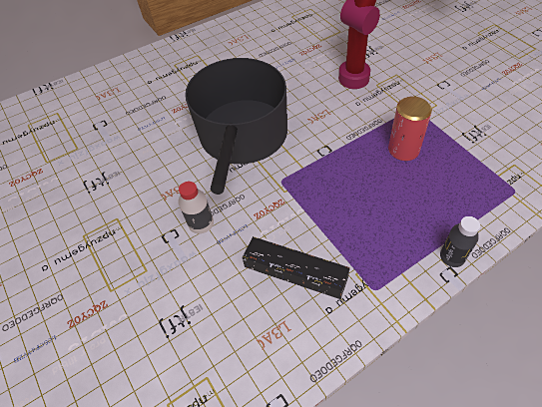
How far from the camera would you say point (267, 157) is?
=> 917 millimetres, roughly.
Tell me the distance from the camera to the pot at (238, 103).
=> Approximately 1015 millimetres.
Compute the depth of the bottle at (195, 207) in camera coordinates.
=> The camera is 758 millimetres from the bottle at (195, 207).
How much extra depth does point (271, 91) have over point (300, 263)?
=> Point (271, 91) sits 239 millimetres further back.
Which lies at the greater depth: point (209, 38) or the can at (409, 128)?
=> It would be point (209, 38).
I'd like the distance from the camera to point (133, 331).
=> Maybe 722 millimetres.
